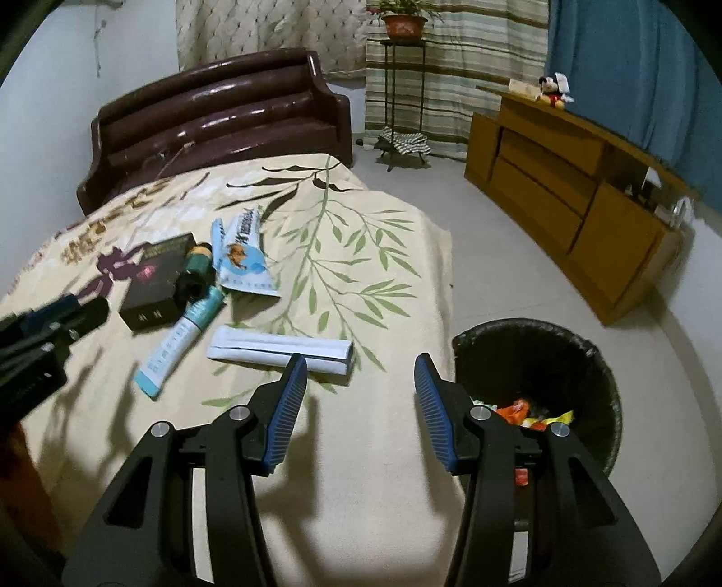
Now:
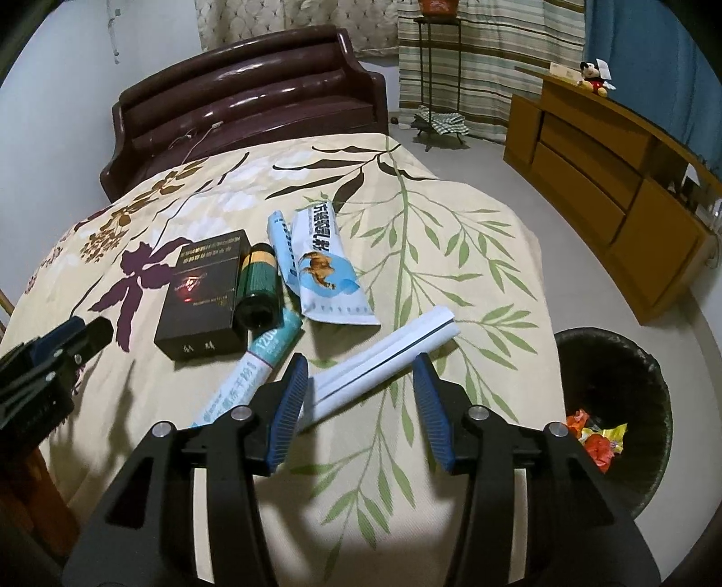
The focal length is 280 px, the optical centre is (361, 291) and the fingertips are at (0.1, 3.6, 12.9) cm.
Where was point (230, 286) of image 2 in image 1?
[175, 270]
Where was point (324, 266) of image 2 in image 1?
[240, 253]
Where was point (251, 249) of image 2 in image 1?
[194, 246]
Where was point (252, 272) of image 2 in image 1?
[190, 259]
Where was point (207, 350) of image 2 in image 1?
[156, 319]
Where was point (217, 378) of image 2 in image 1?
[161, 339]
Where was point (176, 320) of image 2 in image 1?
[135, 296]
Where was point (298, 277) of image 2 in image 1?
[221, 262]
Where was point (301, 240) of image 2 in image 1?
[229, 237]
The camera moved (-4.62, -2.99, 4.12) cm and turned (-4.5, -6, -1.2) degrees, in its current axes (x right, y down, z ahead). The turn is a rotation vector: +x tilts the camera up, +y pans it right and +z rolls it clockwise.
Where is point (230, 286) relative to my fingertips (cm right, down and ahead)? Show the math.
Match in image 1: (175, 270)
Lens distortion: too large to triangulate
Depth ≈ 15.0 cm
Right of the camera ≈ -7.6 cm
Down from the camera ≈ -0.3 cm
Offset = (right, down, depth) − fingertips = (-7.6, -0.3, 15.0) − (0.1, 3.6, 12.9) = (-7.7, -3.9, 2.1) cm
Between the fingers? no
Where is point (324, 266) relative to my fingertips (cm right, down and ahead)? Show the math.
Match in image 1: (240, 253)
Lens distortion: too large to triangulate
Depth ≈ 14.8 cm
Right of the camera = (x − centre x) × depth ÷ focal length = (324 − 361) × 14.8 ÷ 280 = -2.0 cm
Down from the camera = (y − centre y) × depth ÷ focal length = (266 − 291) × 14.8 ÷ 280 = -1.3 cm
Offset = (right, down, depth) − fingertips = (-2.0, -1.3, 14.8) − (0.1, 3.6, 12.9) = (-2.1, -4.9, 1.9) cm
Between the fingers? no
